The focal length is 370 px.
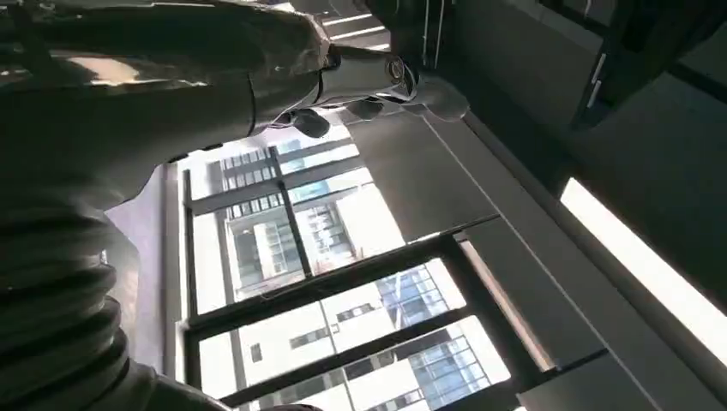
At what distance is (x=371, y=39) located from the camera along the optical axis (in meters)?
3.57
